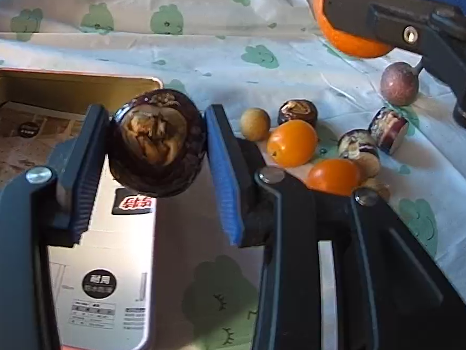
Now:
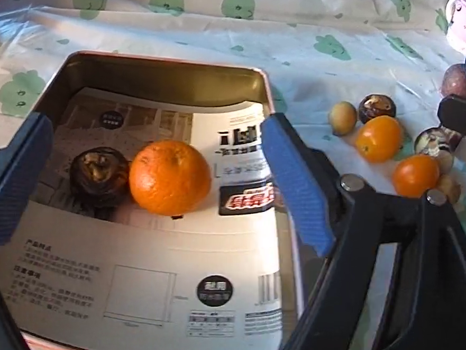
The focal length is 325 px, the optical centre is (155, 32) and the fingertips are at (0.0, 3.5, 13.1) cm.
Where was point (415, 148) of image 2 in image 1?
[337, 151]
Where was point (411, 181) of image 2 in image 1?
[323, 185]
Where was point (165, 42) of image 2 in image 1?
[88, 59]
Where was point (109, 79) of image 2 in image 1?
[28, 94]
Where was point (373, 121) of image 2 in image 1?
[283, 126]
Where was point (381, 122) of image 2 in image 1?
[291, 126]
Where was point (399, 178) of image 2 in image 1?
[313, 181]
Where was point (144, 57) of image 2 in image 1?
[56, 72]
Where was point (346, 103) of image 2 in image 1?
[258, 110]
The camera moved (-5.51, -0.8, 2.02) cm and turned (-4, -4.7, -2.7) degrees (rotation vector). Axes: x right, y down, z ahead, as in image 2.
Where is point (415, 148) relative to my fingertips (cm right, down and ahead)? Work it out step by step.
Same point in image 1: (337, 151)
Lens distortion: too large to triangulate
Estimated depth ≈ 18.5 cm
Right of the camera ≈ 20.9 cm
Down from the camera ≈ 9.3 cm
From the fingertips = (right, down, depth) - fingertips = (20.9, 9.3, 18.5) - (0.0, 3.5, 13.1) = (20.9, 5.8, 5.4) cm
Is that point where the fingertips would close? no
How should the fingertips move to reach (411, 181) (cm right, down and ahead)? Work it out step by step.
Same point in image 1: (323, 185)
Lens distortion: too large to triangulate
Estimated depth ≈ 14.7 cm
Right of the camera ≈ 17.0 cm
Down from the camera ≈ 9.9 cm
From the fingertips = (right, down, depth) - fingertips = (17.0, 9.9, 14.7) - (0.0, 3.5, 13.1) = (17.0, 6.4, 1.6) cm
Is that point where the fingertips would close? no
